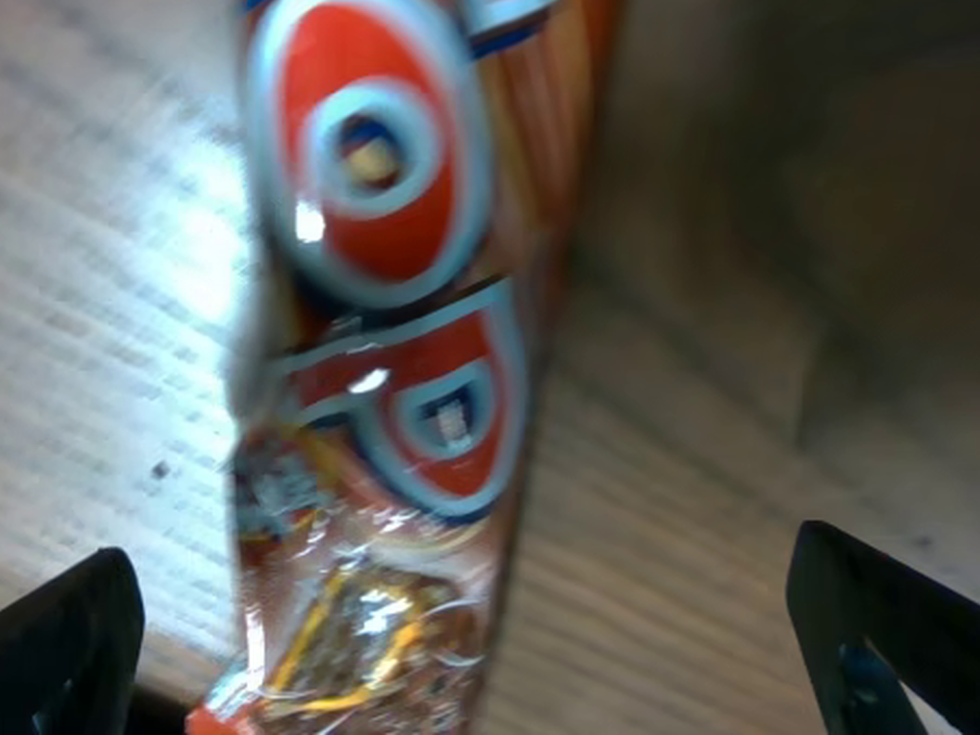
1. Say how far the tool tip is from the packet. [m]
Estimated at 0.067 meters.
